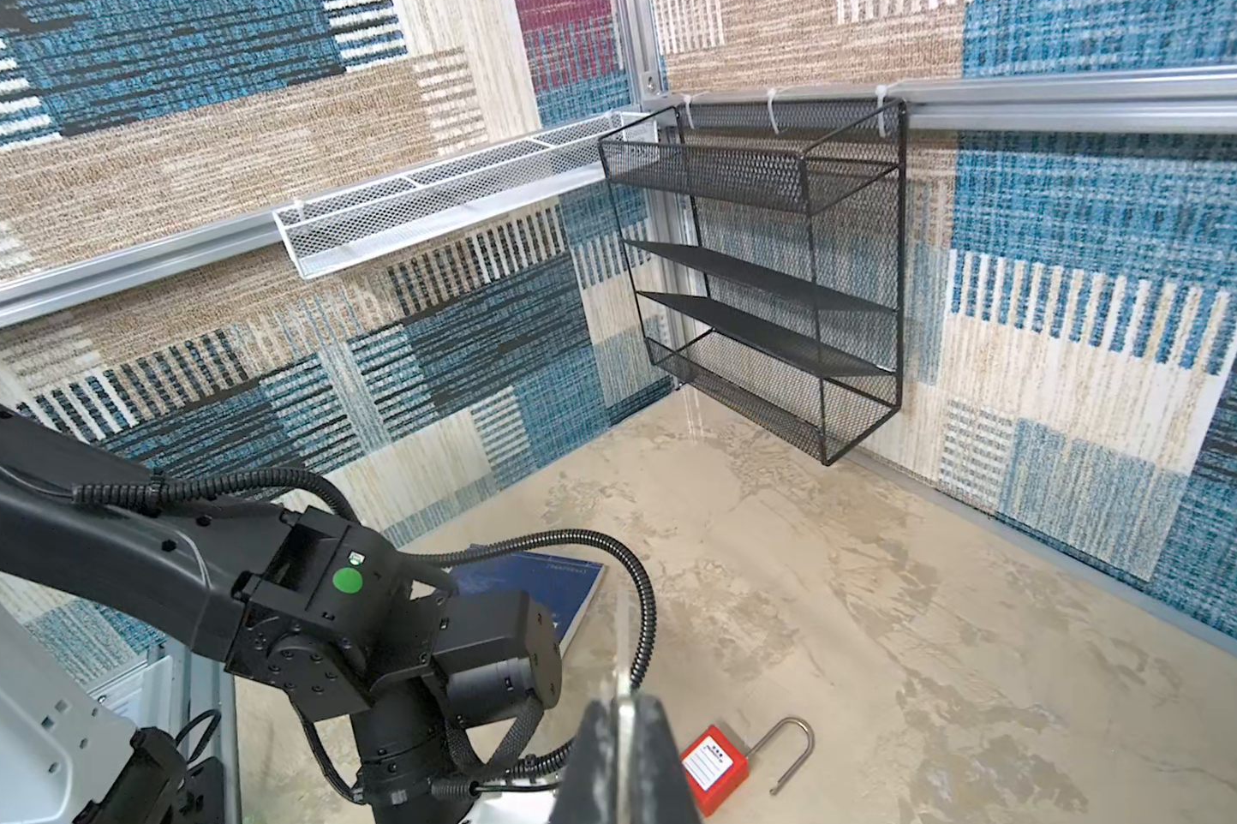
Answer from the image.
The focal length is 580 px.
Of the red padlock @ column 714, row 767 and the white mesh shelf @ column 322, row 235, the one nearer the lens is the red padlock.
